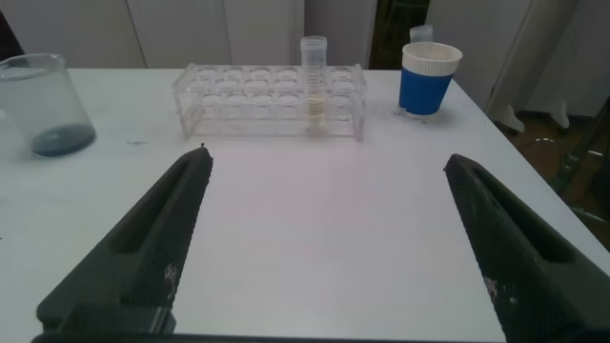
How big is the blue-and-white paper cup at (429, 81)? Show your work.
True size ≈ 10.5 cm
Opposite edges: (427, 118), (432, 43)
Size in pixels = √((432 − 427)² + (118 − 43)²) = 75 px
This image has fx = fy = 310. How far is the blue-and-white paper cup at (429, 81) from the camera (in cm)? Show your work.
Depth = focal length × true size ÷ size in pixels = 310 × 10.5 ÷ 75 = 43.4 cm
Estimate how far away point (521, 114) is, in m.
1.83
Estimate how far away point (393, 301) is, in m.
0.24
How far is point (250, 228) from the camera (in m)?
0.30
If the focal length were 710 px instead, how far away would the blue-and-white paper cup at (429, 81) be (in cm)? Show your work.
Depth = focal length × true size ÷ size in pixels = 710 × 10.5 ÷ 75 = 99.4 cm
